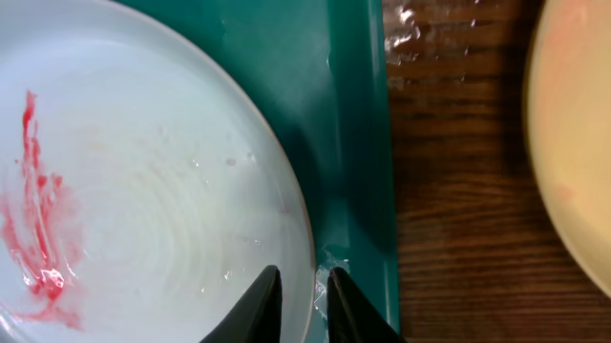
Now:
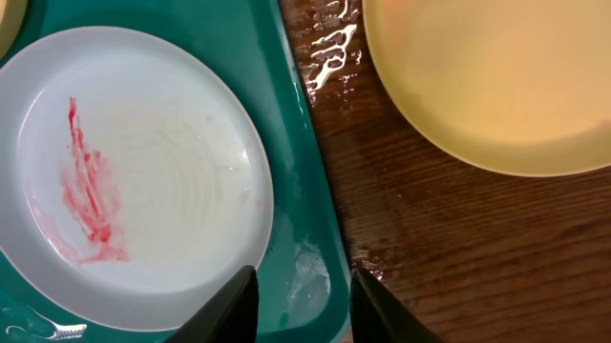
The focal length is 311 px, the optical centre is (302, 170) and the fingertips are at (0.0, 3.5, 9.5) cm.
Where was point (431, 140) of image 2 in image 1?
[578, 259]
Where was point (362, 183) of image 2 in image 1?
[441, 294]
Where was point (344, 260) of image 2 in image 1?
out of view
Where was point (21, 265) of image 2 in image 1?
out of view
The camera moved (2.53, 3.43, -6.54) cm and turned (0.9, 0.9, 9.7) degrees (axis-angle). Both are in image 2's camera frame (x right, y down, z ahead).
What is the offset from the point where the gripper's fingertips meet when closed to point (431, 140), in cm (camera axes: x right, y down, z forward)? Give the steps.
Same point in image 1: (578, 259)
Lens distortion: small
With the camera's turn undone = (578, 259) rotated by (-0.9, -0.9, -9.7) degrees = (582, 216)
Shift in x = 582 - 431 = 151 px
Pixels from centre = 582 - 302 = 280 px
Depth = (focal length · move right - pixels from centre · move ahead) / shift = (311 · 2.53 - 280 · (-6.54)) / 151 = (786.83 - (-1831.2)) / 151 = 2618.03 / 151 = 17.3 cm
Right of the camera = (x - centre x) · depth / focal length = (431 - 302) · 17.3 / 311 = 7.2 cm
Down from the camera = (y - centre y) · depth / focal length = (140 - 170) · 17.3 / 311 = -1.7 cm
From the fingertips = (right, down, depth) - fingertips = (7.2, -1.7, 17.3) - (0.0, 3.5, 9.5) = (7.2, -5.2, 7.8) cm
Would closing now pinch that exact spot? no
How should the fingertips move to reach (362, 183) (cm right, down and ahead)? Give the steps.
Same point in image 1: (441, 294)
Lens distortion: small
With the camera's turn undone = (441, 294) rotated by (-0.9, -0.9, -9.7) degrees = (455, 274)
Shift in x = 455 - 362 = 93 px
Pixels from centre = 455 - 302 = 153 px
Depth = (focal length · move right - pixels from centre · move ahead) / shift = (311 · 2.53 - 153 · (-6.54)) / 93 = (786.83 - (-1000.62)) / 93 = 1787.45 / 93 = 19.2 cm
Right of the camera = (x - centre x) · depth / focal length = (362 - 302) · 19.2 / 311 = 3.7 cm
Down from the camera = (y - centre y) · depth / focal length = (183 - 170) · 19.2 / 311 = 0.8 cm
From the fingertips = (right, down, depth) - fingertips = (3.7, 0.8, 19.2) - (0.0, 3.5, 9.5) = (3.7, -2.7, 9.7) cm
Would closing now pinch that exact spot? no
